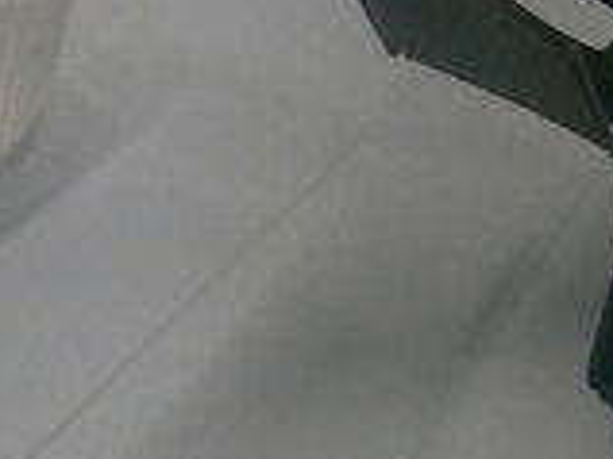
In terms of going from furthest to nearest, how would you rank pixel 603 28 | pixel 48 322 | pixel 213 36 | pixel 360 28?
pixel 603 28 > pixel 360 28 > pixel 213 36 > pixel 48 322

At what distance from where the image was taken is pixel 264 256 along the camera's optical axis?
320mm

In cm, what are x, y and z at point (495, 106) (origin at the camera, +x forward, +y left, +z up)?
(44.8, -8.9, 6.0)

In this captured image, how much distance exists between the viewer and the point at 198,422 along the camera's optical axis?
26.3 centimetres

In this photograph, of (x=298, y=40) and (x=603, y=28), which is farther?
(x=603, y=28)

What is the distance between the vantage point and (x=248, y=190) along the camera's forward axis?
338 millimetres

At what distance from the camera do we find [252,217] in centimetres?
33.0

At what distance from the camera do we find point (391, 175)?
15.02 inches

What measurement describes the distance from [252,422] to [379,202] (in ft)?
0.42

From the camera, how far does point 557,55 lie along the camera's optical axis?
0.27m

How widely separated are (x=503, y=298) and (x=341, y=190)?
3.08 inches

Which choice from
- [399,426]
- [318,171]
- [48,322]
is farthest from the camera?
[318,171]

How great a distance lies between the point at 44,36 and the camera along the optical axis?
0.26 m

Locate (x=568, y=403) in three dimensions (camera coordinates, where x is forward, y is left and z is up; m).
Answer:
(0.340, -0.097, -0.067)

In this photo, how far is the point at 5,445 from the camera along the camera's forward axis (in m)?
0.23

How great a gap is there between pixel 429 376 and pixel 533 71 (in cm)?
11.9

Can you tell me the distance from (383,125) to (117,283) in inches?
6.56

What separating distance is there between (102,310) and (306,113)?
150 mm

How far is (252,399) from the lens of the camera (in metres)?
0.28

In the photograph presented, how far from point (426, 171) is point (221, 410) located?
0.552ft

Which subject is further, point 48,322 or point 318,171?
point 318,171

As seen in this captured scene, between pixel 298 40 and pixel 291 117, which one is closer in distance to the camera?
pixel 291 117

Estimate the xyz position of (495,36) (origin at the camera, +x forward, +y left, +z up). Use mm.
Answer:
(242, -48, 50)
